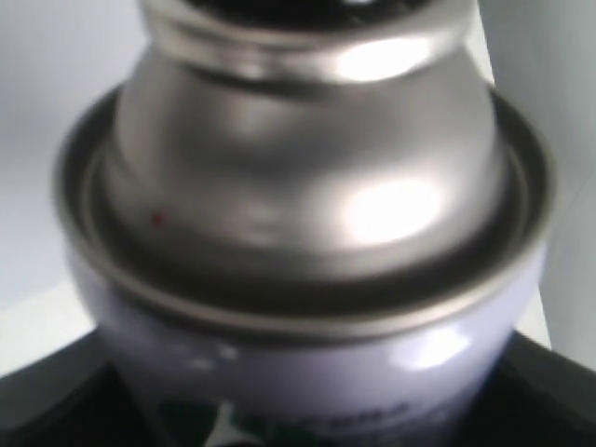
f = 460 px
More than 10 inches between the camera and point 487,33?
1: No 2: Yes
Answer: 2
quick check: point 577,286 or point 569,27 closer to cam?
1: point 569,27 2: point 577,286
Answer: 1
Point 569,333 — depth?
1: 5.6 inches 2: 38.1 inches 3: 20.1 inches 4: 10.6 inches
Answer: 3
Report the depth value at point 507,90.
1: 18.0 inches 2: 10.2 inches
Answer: 1
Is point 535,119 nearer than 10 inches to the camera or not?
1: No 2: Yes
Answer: 1
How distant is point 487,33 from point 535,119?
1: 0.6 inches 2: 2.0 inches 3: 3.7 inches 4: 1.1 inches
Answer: 3
